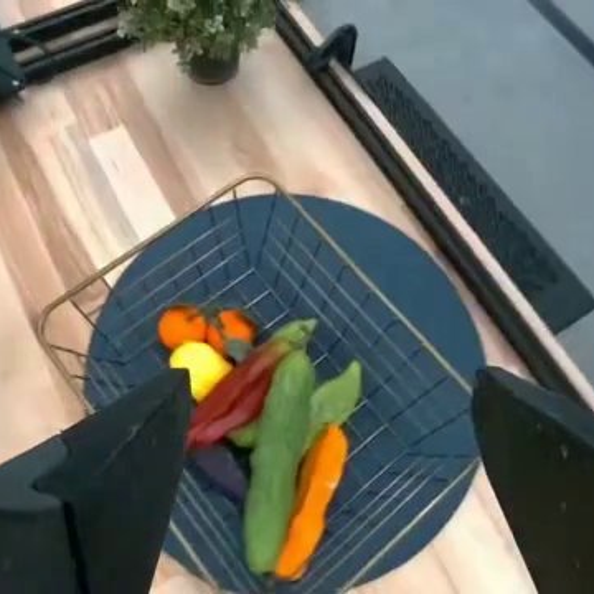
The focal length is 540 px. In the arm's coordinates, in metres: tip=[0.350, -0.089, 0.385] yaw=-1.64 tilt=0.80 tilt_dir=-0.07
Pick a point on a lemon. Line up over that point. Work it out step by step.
Lemon: pixel (207, 372)
Where the gripper would land: (293, 510)
Gap right in the picture: about -0.074 m
Gap up in the picture: about 0.109 m
Picture right, in the arm's axes = (cos(yaw), sin(yaw)) = (cos(-1.64), sin(-1.64)) = (-0.069, -0.998)
Picture up, in the arm's axes = (-sin(yaw), cos(yaw)) = (0.998, -0.069)
Move = gap right * picture right + gap up * picture up = -0.074 * (-0.069, -0.998) + 0.109 * (0.998, -0.069) = (0.114, 0.066) m
New position = tip + move = (0.350, -0.089) + (0.114, 0.066) = (0.464, -0.023) m
Length of the move = sqrt(0.114^2 + 0.066^2) = 0.132 m
Already lined up (within 0.02 m)? 0.132 >= 0.02, so no
